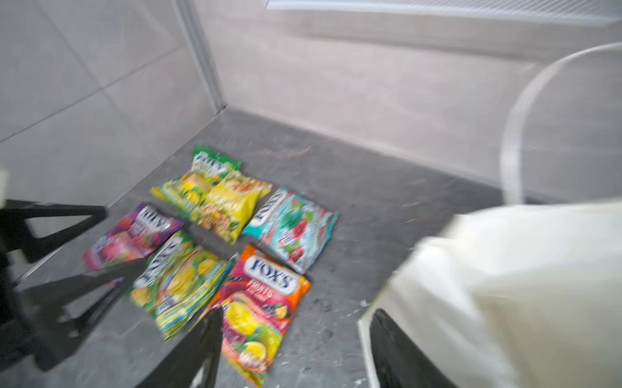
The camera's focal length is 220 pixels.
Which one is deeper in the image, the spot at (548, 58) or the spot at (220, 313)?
spot at (548, 58)
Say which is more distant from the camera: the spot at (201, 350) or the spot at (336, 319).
spot at (336, 319)
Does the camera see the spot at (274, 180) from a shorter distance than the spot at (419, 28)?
No.
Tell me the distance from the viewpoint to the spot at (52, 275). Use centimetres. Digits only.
42.3
